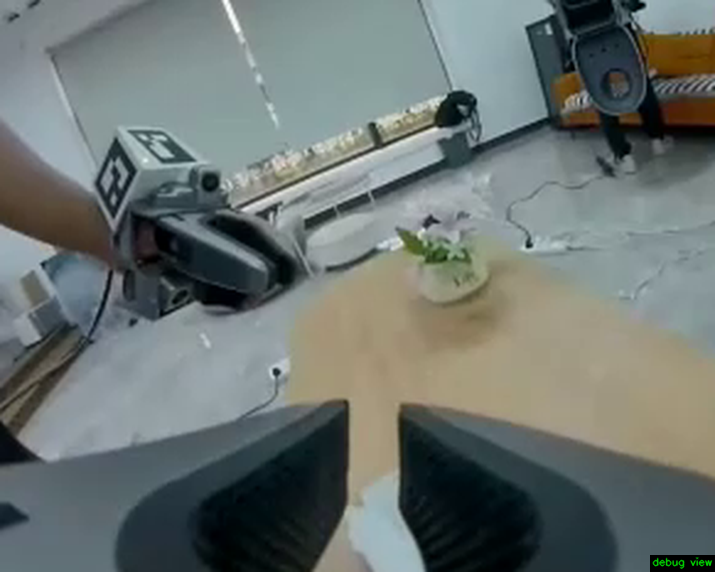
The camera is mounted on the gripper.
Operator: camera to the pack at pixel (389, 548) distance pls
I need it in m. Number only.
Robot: 0.31
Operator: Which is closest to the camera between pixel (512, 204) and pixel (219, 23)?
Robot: pixel (512, 204)
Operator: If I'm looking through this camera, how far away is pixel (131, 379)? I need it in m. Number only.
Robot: 1.96
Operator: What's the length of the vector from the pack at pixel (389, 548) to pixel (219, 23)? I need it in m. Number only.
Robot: 3.64
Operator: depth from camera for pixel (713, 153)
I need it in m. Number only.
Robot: 1.46
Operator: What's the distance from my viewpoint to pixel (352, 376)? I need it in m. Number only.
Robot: 0.57
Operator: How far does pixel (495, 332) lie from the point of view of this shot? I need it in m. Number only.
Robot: 0.52
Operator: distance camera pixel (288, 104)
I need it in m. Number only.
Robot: 3.05
